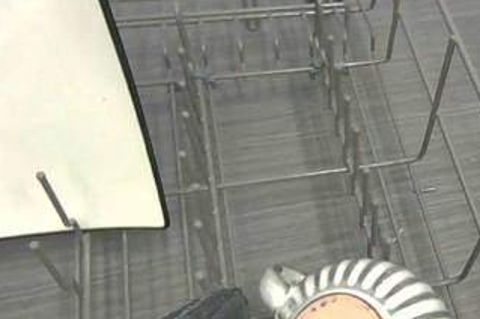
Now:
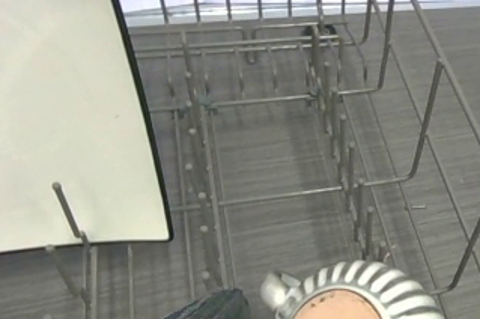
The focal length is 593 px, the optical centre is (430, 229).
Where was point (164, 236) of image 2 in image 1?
[160, 223]
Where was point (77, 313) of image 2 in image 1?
[71, 303]
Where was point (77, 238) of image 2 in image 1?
[67, 226]
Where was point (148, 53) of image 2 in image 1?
[141, 21]
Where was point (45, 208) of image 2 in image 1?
[32, 194]
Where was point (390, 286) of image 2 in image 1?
[396, 290]
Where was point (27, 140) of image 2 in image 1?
[8, 126]
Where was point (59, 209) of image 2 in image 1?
[45, 198]
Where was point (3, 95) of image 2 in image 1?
out of view
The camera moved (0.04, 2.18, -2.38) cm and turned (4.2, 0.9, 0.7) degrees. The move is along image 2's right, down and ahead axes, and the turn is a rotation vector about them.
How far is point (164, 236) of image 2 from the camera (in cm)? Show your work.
In image 1: (160, 223)
Lens distortion: small
Without the rotation = (160, 223) rotated by (-4.2, -0.9, -0.7) degrees = (148, 270)
Parallax in y = 270 - 236 = 34 px
Pixels from centre = 270 - 229 = 41 px
Depth = (focal length * move down - pixels from centre * move ahead) / parallax = (593 * 2.18 - 41 * (-2.38)) / 34 = (1292.74 - (-97.58)) / 34 = 1390.32 / 34 = 40.9 cm
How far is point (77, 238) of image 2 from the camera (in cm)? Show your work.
In image 1: (67, 226)
Lens distortion: small
Without the rotation = (67, 226) rotated by (-4.2, -0.9, -0.7) degrees = (53, 274)
Parallax in y = 274 - 238 = 36 px
Pixels from centre = 274 - 229 = 45 px
Depth = (focal length * move down - pixels from centre * move ahead) / parallax = (593 * 2.18 - 45 * (-2.38)) / 36 = (1292.74 - (-107.1)) / 36 = 1399.84 / 36 = 38.9 cm
